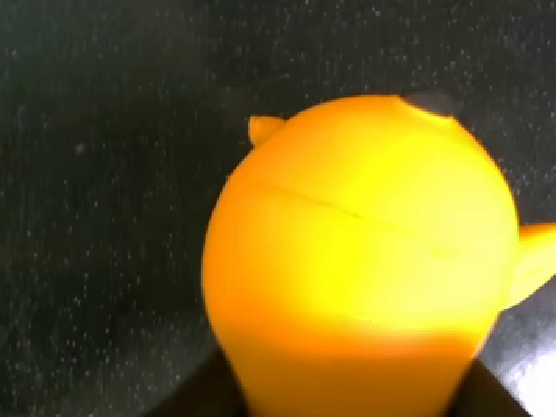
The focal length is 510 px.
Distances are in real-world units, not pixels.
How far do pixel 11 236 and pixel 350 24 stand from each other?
169 millimetres

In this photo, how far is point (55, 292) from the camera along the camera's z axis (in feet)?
0.72

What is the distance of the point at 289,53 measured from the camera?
0.21 metres

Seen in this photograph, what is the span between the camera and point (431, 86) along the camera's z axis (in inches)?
7.87

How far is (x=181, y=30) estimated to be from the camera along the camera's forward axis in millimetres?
219

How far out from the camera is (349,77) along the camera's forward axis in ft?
0.68

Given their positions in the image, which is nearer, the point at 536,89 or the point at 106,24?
the point at 536,89

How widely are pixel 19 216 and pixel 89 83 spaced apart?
64mm

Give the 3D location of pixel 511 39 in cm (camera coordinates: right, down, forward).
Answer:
(9.5, -6.8, 19.6)

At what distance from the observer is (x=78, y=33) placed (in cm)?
22.6

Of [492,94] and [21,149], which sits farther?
[21,149]

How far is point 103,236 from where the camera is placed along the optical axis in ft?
0.71

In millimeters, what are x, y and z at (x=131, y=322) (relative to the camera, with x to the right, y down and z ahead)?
(-59, 46, 213)

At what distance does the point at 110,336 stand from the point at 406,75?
6.35 inches

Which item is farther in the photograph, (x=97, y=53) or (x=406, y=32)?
(x=97, y=53)

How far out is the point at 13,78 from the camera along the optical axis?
230 mm

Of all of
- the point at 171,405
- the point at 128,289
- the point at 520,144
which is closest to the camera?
the point at 171,405

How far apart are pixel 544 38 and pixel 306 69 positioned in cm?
9.7

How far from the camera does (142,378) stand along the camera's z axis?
0.21 m

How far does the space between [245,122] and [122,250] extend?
0.241 ft

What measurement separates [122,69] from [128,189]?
0.172 feet

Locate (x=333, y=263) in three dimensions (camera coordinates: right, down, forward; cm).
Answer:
(0.8, 0.8, 7.1)

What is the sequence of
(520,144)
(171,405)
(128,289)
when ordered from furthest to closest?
(128,289) → (520,144) → (171,405)
